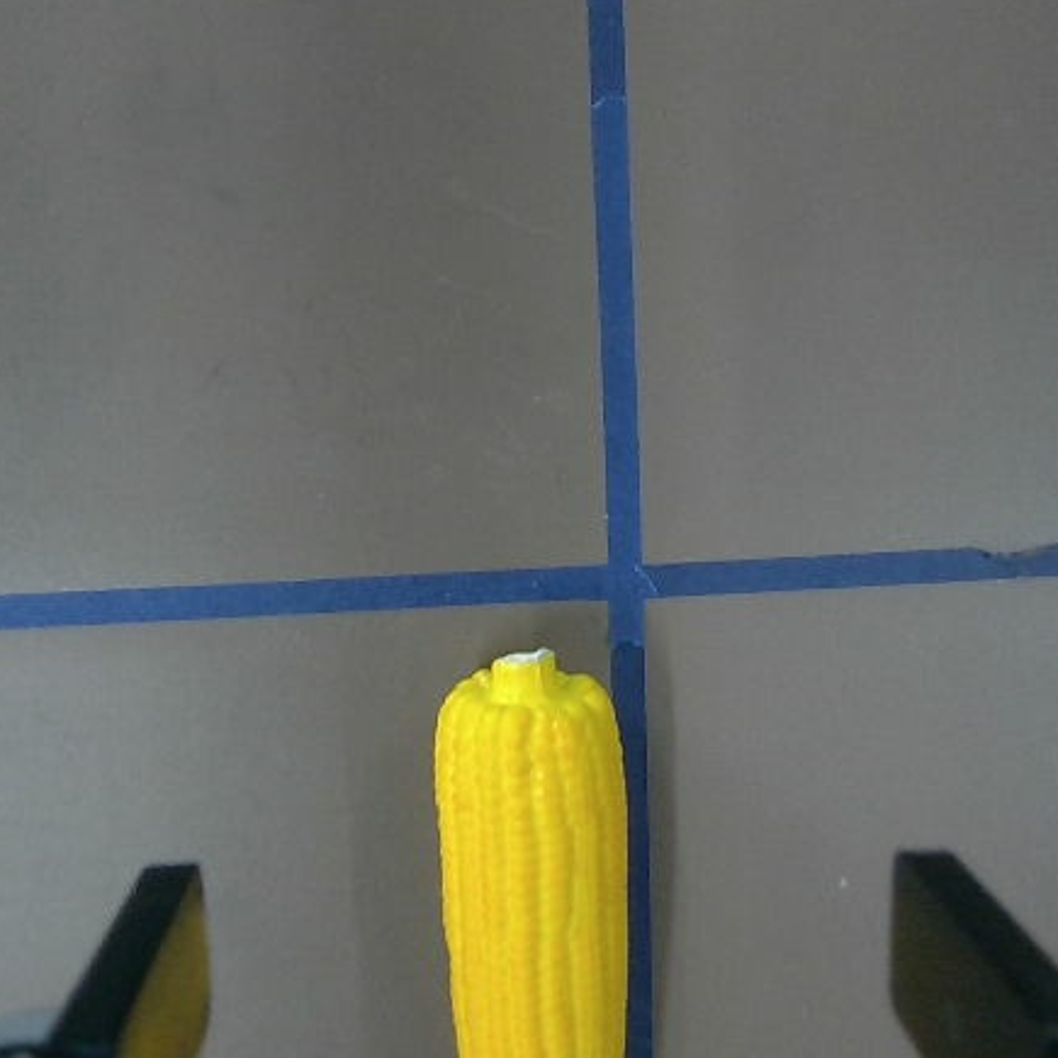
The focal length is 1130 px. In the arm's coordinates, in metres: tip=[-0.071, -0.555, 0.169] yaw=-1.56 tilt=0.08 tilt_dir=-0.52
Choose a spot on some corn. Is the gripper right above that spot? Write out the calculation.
Corn: at (531, 779)
Where the gripper would land: (486, 672)
Offset right in the picture ≈ 0.010 m
Offset up in the picture ≈ -0.022 m
Picture right, in the arm's axes = (cos(yaw), sin(yaw)) = (cos(-1.56), sin(-1.56)) = (0.011, -1.000)
Picture up, in the arm's axes = (-sin(yaw), cos(yaw)) = (1.000, 0.011)
Move = offset right * picture right + offset up * picture up = 0.010 * (0.011, -1.000) + (-0.022) * (1.000, 0.011) = (-0.022, -0.010) m
Target = tip + move = (-0.071, -0.555) + (-0.022, -0.010) = (-0.093, -0.565) m
Distance to move = sqrt((-0.022)^2 + (-0.010)^2) = 0.024 m
Lined up (within 0.02 m)? 0.024 >= 0.02, so no
